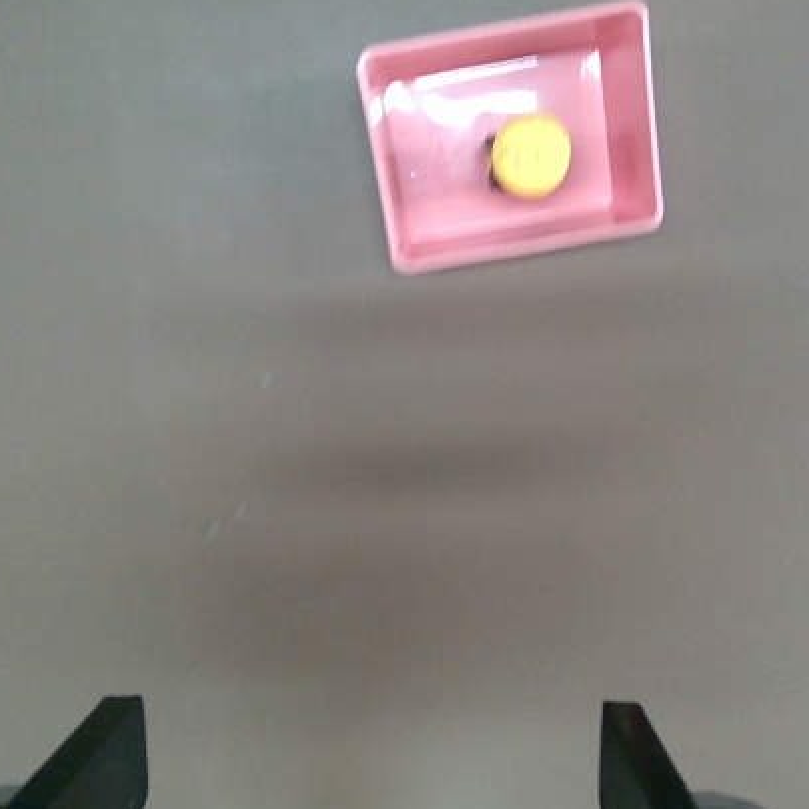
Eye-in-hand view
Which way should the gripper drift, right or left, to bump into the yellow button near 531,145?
right

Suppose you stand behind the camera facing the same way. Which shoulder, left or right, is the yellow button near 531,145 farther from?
left

